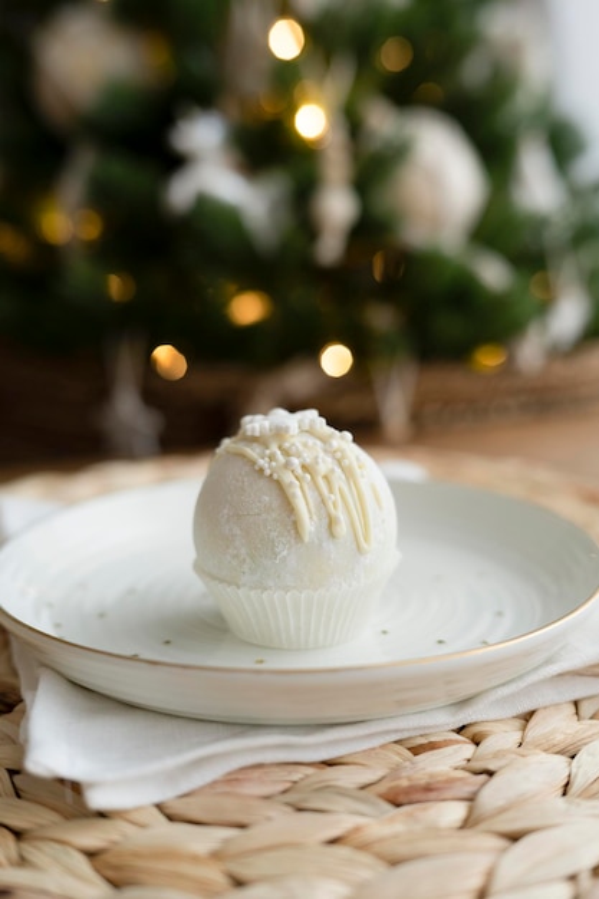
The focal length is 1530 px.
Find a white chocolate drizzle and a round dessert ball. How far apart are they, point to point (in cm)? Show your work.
White chocolate drizzle: at (313, 466), depth ≈ 47.1 cm
Round dessert ball: at (295, 530), depth ≈ 46.1 cm
Difference across the image ≈ 2.0 cm
Depth difference = 47.1 - 46.1 = 1.0 cm
Total distance = √(difference across the image² + depth difference²) = √(2.0² + 1.0²) = 2.2 cm
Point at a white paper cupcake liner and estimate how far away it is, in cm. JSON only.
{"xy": [295, 612], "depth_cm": 46.2}
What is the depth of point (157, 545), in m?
0.56
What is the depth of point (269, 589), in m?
0.46
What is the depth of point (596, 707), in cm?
45.6
